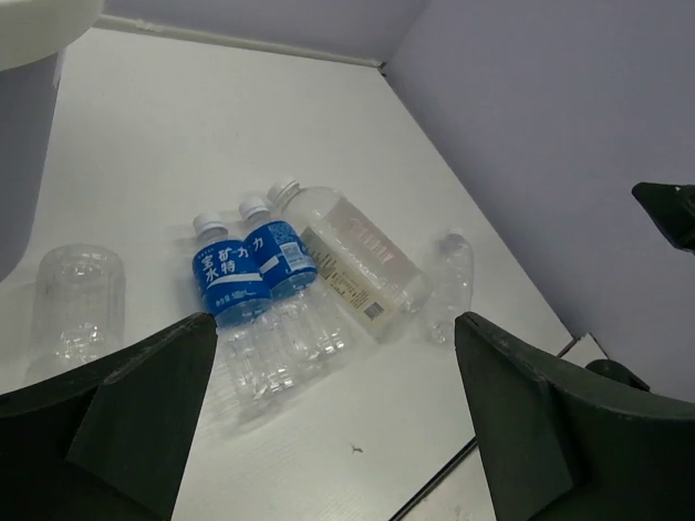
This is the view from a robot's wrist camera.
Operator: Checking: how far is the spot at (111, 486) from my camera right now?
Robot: The spot at (111, 486) is at a depth of 3.3 inches.
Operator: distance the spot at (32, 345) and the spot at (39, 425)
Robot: The distance of the spot at (32, 345) from the spot at (39, 425) is about 13.7 inches.
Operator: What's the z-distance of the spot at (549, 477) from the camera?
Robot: The range from the camera to the spot at (549, 477) is 2.9 inches.
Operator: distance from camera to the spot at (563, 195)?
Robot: From where the picture was taken, the spot at (563, 195) is about 31.2 inches away.
